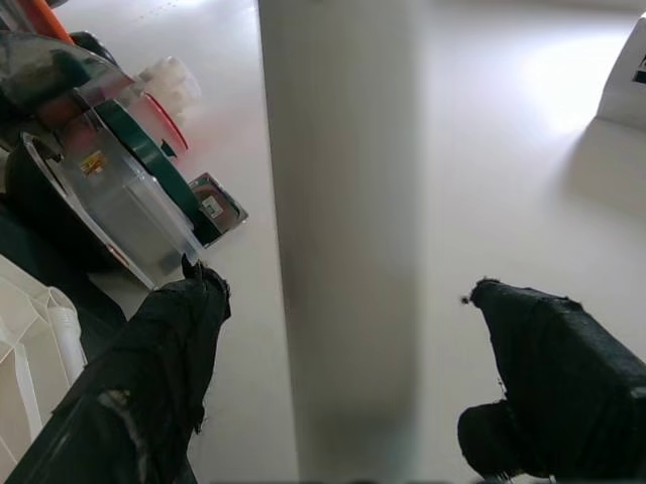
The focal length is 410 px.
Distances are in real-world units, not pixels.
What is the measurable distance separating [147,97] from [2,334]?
2.551 ft

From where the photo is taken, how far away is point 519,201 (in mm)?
866

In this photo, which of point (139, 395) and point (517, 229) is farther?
point (517, 229)

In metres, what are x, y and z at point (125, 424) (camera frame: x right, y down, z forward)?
(-0.030, 0.027, 0.061)

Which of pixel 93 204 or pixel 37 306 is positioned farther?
pixel 93 204

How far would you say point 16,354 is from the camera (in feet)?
1.28

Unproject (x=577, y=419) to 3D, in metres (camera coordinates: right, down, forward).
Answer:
(0.041, 0.030, 0.069)

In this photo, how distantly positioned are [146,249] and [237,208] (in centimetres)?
22.8

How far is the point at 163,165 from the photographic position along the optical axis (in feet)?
2.91

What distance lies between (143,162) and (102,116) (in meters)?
0.16

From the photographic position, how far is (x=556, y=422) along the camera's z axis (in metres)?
0.07

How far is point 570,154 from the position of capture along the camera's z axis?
0.90 meters

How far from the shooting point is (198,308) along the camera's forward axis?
0.09m

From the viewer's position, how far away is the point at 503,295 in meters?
0.09

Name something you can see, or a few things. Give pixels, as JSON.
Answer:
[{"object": "leg", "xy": [344, 222]}]

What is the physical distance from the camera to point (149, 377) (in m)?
0.07

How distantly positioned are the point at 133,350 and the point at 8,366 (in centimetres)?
41.6

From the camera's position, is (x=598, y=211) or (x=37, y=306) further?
(x=598, y=211)
